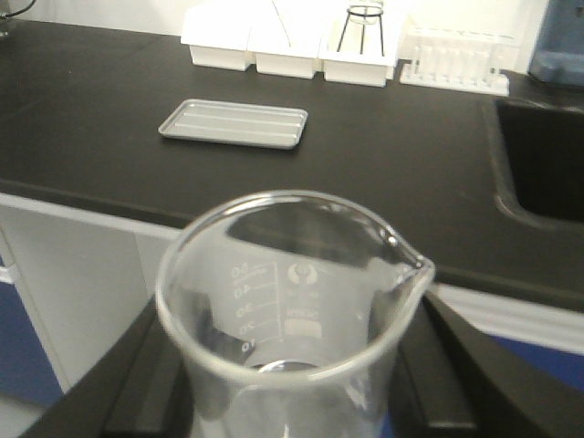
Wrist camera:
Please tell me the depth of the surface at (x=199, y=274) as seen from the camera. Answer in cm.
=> 11.5 centimetres
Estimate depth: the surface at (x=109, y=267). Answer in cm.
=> 107.4 centimetres
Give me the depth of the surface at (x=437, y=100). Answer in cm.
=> 90.8 centimetres
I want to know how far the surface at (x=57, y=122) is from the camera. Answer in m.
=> 0.792 metres
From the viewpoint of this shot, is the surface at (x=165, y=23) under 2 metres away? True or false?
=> true
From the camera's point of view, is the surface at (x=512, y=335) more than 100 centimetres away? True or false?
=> false
